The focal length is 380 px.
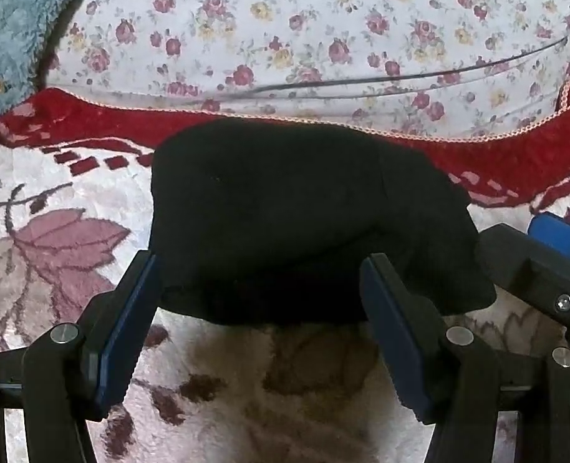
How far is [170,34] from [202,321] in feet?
1.11

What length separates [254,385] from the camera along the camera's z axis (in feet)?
0.70

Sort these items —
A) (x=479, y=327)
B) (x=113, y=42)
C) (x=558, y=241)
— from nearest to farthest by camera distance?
(x=558, y=241) < (x=479, y=327) < (x=113, y=42)

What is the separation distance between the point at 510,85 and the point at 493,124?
60 mm

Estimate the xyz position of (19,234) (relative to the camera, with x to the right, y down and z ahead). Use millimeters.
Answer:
(-208, 11, 251)

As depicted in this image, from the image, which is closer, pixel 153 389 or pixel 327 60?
pixel 153 389

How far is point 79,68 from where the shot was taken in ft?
1.33

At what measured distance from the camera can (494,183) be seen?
1.335 ft

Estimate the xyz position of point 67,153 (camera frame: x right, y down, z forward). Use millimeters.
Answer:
(-218, -72, 336)

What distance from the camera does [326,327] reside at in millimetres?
240

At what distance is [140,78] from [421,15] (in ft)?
1.19

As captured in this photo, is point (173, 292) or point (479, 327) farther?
point (479, 327)

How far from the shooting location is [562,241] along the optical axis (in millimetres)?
146

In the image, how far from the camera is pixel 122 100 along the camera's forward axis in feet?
1.42

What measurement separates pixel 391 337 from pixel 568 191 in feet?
1.43

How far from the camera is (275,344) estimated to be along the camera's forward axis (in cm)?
23.0

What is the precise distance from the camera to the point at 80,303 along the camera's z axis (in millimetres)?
227

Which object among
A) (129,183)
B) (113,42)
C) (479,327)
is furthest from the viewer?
(113,42)

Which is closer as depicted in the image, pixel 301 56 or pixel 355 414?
pixel 355 414

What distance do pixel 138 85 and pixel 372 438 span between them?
439mm

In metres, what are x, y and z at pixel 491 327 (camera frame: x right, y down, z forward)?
(0.157, 0.079, 0.259)

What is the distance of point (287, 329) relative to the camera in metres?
0.24

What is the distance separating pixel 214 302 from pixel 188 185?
69 millimetres
